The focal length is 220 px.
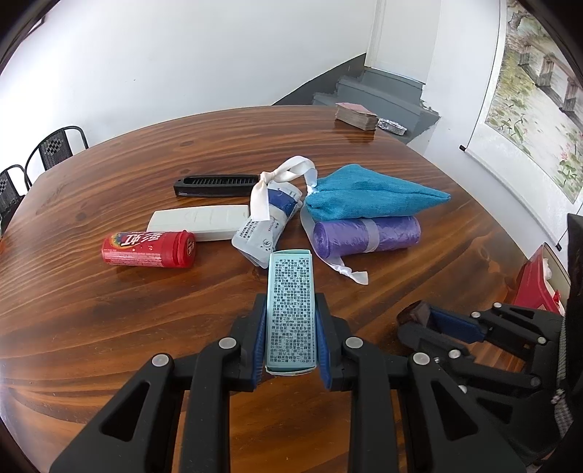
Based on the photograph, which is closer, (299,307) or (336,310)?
(299,307)

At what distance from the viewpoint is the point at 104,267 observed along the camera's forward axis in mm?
168

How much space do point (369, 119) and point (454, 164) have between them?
3.273ft

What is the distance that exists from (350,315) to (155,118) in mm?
1833

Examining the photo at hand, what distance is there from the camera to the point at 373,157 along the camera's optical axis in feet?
1.199

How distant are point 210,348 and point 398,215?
0.189 m

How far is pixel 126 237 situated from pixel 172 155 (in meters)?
0.223

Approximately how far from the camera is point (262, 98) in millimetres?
1501

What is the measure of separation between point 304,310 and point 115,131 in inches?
76.17

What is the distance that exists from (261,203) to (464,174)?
1388 mm

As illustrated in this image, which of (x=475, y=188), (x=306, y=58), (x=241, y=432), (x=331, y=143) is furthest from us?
(x=306, y=58)

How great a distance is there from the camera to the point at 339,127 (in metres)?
0.465

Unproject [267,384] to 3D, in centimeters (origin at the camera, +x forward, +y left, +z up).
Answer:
(12.5, 1.3, -9.3)

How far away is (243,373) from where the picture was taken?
0.225 feet

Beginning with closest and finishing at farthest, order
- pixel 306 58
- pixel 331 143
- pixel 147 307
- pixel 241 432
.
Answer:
pixel 241 432 < pixel 147 307 < pixel 331 143 < pixel 306 58

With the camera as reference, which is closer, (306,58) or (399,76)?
(399,76)

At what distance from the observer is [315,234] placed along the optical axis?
192mm

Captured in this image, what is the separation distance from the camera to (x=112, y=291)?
6.05 inches

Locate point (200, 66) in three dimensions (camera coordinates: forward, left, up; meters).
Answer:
(1.140, 0.620, 1.269)

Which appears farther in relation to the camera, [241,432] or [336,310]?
[336,310]

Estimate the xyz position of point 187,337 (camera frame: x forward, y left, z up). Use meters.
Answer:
(0.140, 0.072, -0.068)

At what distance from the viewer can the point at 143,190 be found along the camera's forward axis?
0.833 ft

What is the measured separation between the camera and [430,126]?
41.25 inches
